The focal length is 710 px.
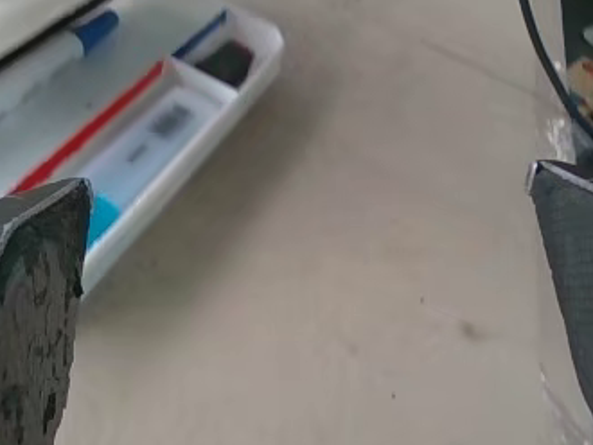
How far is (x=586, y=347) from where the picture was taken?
0.09m

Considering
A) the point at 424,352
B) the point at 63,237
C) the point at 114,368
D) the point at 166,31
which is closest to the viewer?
the point at 63,237

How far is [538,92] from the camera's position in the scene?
383mm

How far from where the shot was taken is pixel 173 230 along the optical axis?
0.24 m

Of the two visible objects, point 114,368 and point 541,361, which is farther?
point 541,361

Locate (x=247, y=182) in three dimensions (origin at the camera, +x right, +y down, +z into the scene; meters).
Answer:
(-0.019, -0.015, 0.267)

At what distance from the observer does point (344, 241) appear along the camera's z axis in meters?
0.26

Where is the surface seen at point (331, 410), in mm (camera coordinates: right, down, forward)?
(10, 55, 215)

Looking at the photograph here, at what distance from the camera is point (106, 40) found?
29.5 cm

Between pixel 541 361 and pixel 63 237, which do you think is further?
pixel 541 361

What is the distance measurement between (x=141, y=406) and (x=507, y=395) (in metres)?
0.12

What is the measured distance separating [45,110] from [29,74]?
18mm

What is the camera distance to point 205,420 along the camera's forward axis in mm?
200

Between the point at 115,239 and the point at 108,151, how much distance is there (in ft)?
0.14

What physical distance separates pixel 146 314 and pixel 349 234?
85mm

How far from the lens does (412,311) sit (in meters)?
0.25

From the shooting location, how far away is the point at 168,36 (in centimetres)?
30.7

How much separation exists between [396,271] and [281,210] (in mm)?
47

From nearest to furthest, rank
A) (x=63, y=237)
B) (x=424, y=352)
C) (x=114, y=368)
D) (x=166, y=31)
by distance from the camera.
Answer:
(x=63, y=237), (x=114, y=368), (x=424, y=352), (x=166, y=31)

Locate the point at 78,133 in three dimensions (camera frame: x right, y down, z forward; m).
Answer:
(-0.078, -0.032, 0.248)

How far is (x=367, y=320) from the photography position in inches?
9.52

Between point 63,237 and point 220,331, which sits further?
point 220,331

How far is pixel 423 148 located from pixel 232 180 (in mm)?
96
